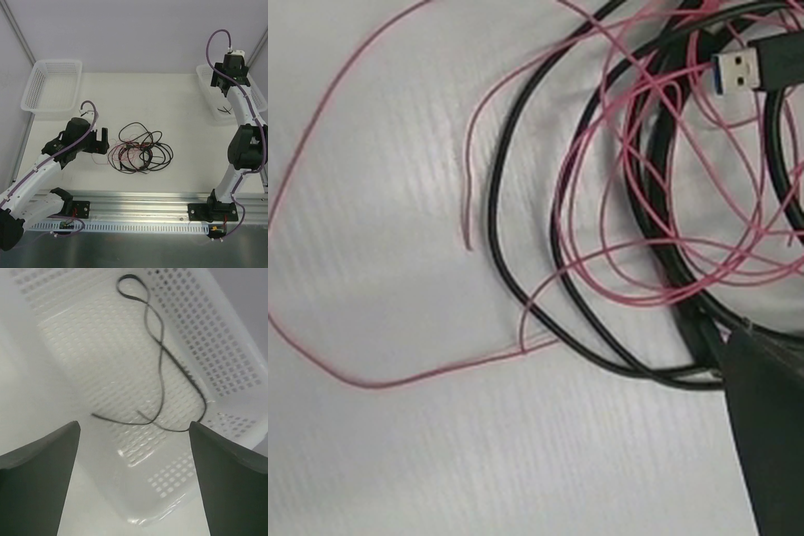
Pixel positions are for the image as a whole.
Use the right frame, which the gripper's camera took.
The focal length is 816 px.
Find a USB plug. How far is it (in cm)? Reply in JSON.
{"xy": [781, 65], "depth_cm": 23.8}
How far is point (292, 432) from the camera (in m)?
0.280
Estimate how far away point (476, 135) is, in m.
0.275
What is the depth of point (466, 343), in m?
0.284
